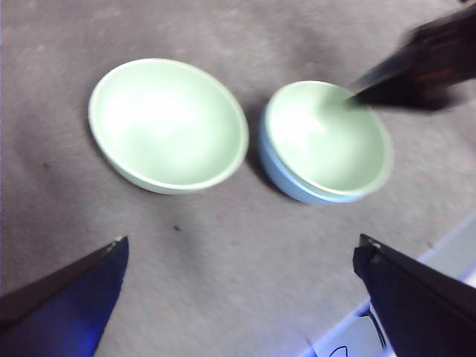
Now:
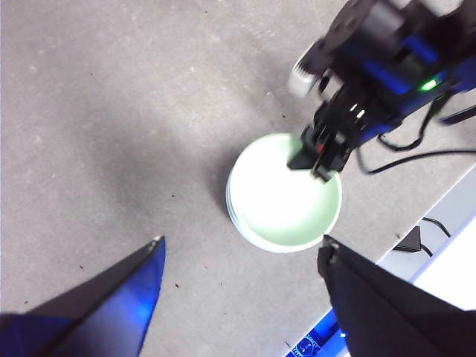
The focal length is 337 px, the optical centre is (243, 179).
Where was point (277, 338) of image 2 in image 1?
[297, 331]
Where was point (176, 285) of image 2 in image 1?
[176, 228]
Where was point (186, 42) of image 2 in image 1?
out of view
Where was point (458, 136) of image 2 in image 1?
out of view
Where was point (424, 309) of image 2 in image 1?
on the gripper
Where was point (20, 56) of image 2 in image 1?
out of view
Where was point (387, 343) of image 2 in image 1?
on the gripper
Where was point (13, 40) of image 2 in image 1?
out of view
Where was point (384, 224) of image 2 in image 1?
[417, 229]
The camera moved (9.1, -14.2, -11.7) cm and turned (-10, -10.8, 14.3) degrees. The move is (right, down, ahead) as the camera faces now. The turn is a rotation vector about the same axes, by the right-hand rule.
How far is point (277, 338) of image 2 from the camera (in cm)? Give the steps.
In image 1: (297, 331)
Lens distortion: small
Without the rotation = (297, 331) rotated by (10, 10.8, -14.3) degrees = (389, 246)
Parallax in x = 389 - 277 = 112 px
Pixels from centre = 389 - 243 = 146 px
Depth = (focal length * move right - pixels from centre * move ahead) / parallax = (337 * 9.1 - 146 * (-11.7)) / 112 = (3066.7 - (-1708.2)) / 112 = 4774.9 / 112 = 42.6 cm
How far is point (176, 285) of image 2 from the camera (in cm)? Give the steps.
In image 1: (176, 228)
Lens distortion: small
Without the rotation = (176, 228) rotated by (10, 10.8, -14.3) degrees = (247, 176)
Parallax in y = 176 - 285 = -109 px
Pixels from centre = 176 - 179 = -3 px
Depth = (focal length * move down - pixels from centre * move ahead) / parallax = (337 * (-14.2) - (-3) * (-11.7)) / (-109) = (-4785.4 - 35.1) / (-109) = -4820.5 / (-109) = 44.2 cm
